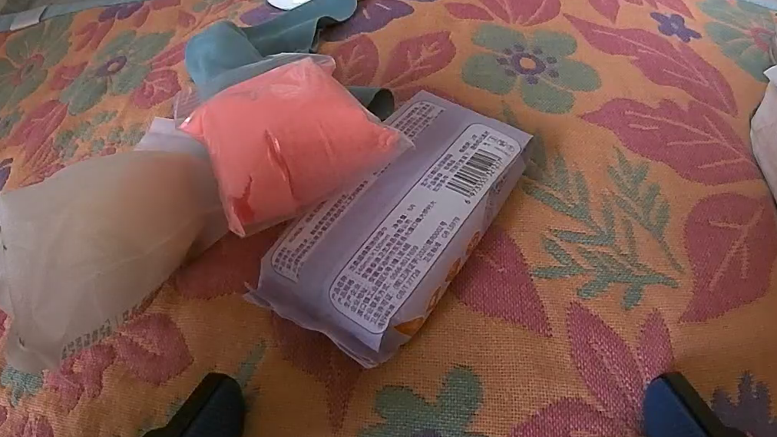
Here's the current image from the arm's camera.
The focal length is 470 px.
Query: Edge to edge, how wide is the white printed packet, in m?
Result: ~0.035 m
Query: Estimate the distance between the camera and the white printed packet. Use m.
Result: ~0.109 m
